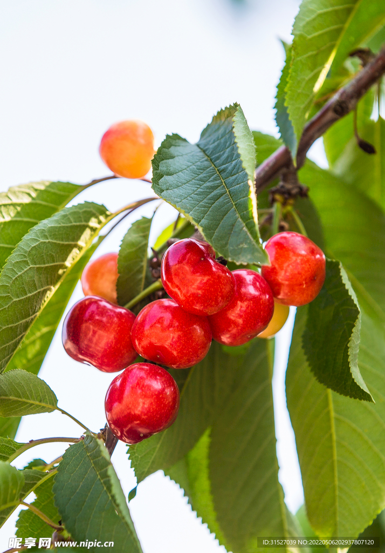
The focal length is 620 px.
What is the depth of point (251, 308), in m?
0.165
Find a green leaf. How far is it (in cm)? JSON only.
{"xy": [214, 184], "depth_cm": 15.6}
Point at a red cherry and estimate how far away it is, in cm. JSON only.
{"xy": [141, 402], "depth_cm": 15.9}
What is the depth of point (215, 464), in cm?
24.6
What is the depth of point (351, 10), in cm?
24.5
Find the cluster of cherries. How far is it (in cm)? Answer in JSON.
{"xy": [184, 308], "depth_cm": 16.2}
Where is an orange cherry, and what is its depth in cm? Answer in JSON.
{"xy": [128, 148], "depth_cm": 22.8}
